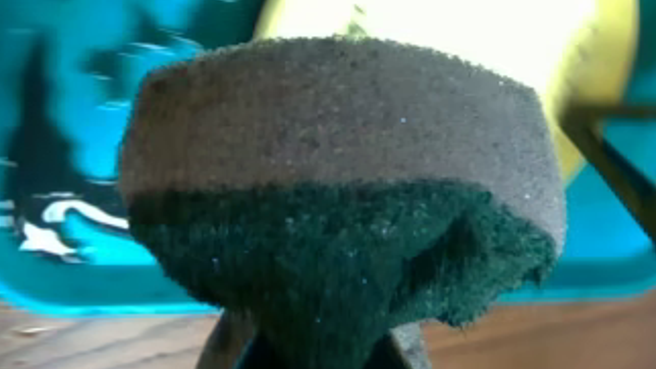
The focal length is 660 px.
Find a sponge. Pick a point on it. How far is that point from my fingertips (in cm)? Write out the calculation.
Where the fingertips would meet: at (313, 338), depth ≈ 9.5 cm
Sponge: at (343, 184), depth ≈ 7.2 cm
Ahead = object depth - fingertip depth = 7.2 - 9.5 = -2.3 cm
Right of the fingertips ≈ 0.3 cm
Down from the fingertips ≈ -2.5 cm
Total distance = sqrt(ahead^2 + right^2 + down^2) = sqrt((-2.3)^2 + 0.3^2 + (-2.5)^2) = 3.4 cm
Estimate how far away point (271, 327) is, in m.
0.076
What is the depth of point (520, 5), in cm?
29.5
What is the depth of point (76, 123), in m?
0.250
